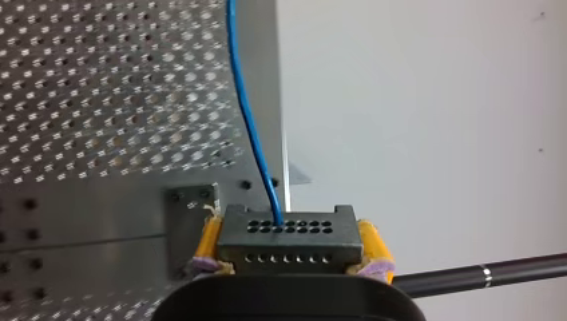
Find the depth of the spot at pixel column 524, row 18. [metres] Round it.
Around 1.17 m.
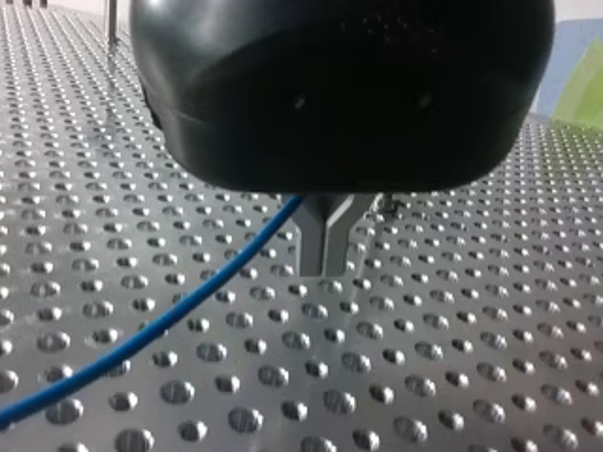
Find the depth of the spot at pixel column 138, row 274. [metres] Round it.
Around 0.20 m.
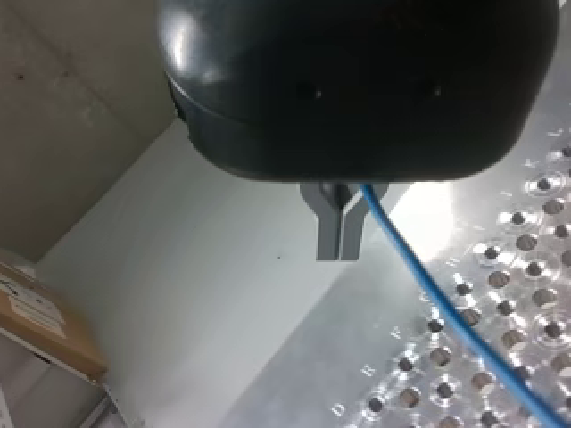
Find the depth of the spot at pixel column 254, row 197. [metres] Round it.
Around 1.66 m.
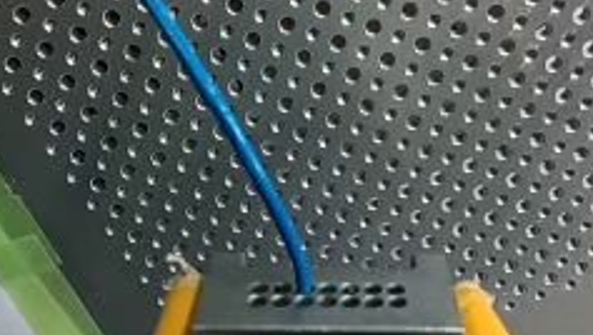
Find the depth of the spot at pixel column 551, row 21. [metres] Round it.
Around 0.39 m.
